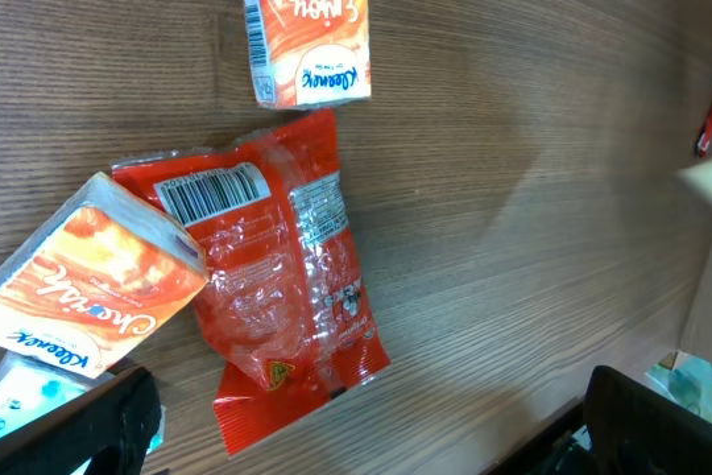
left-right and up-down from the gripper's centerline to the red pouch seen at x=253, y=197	0.052 m left; 0.005 m up.
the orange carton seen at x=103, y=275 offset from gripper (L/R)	0.096 m left.
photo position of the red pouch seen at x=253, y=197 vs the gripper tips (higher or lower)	Higher.
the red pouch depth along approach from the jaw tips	0.108 m.
